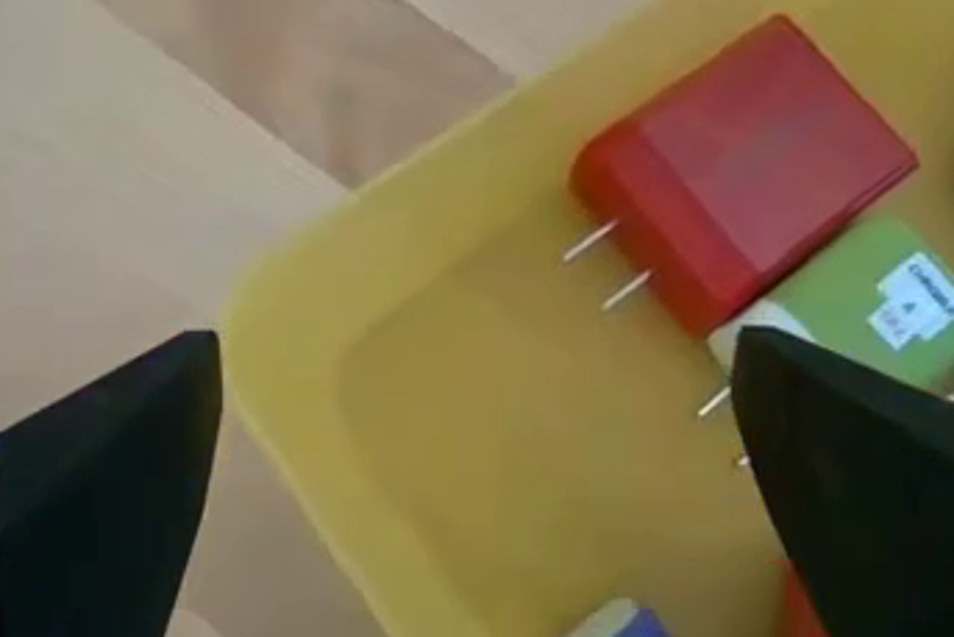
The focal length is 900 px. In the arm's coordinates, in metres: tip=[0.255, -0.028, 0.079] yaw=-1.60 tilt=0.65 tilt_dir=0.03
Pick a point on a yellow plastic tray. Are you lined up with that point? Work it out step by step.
Yellow plastic tray: pixel (468, 410)
Spot straight below the gripper: (476, 426)
Error right in the picture ≈ -0.001 m
Error up in the picture ≈ 0.004 m
Picture right, in the arm's axes = (cos(yaw), sin(yaw)) = (cos(-1.60), sin(-1.60)) = (-0.029, -1.000)
Picture up, in the arm's axes = (-sin(yaw), cos(yaw)) = (1.000, -0.029)
Move = error right * picture right + error up * picture up = -0.001 * (-0.029, -1.000) + 0.004 * (1.000, -0.029) = (0.004, 0.001) m
Target = tip + move = (0.255, -0.028) + (0.004, 0.001) = (0.259, -0.027) m
Length of the move = sqrt(0.004^2 + 0.001^2) = 0.004 m
Lined up (within 0.02 m)? 0.004 < 0.02, so yes
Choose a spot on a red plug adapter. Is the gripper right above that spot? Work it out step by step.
Red plug adapter: pixel (721, 182)
Spot straight below the gripper: (476, 426)
Error right in the picture ≈ 0.051 m
Error up in the picture ≈ 0.047 m
Picture right, in the arm's axes = (cos(yaw), sin(yaw)) = (cos(-1.60), sin(-1.60)) = (-0.029, -1.000)
Picture up, in the arm's axes = (-sin(yaw), cos(yaw)) = (1.000, -0.029)
Move = error right * picture right + error up * picture up = 0.051 * (-0.029, -1.000) + 0.047 * (1.000, -0.029) = (0.046, -0.052) m
Target = tip + move = (0.255, -0.028) + (0.046, -0.052) = (0.301, -0.080) m
Length of the move = sqrt(0.046^2 + (-0.052)^2) = 0.069 m
Lined up (within 0.02 m)? 0.069 >= 0.02, so no
